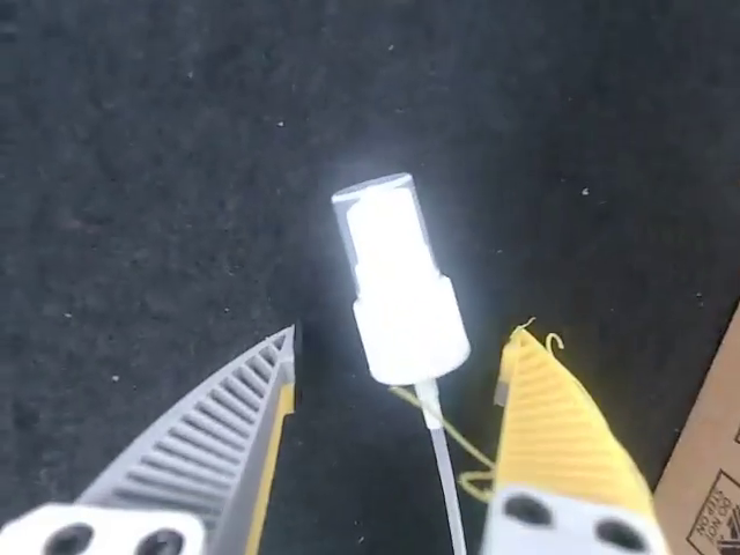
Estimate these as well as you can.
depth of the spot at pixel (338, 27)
11 cm

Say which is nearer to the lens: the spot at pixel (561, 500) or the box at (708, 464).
the spot at pixel (561, 500)

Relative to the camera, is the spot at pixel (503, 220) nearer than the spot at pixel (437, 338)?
no

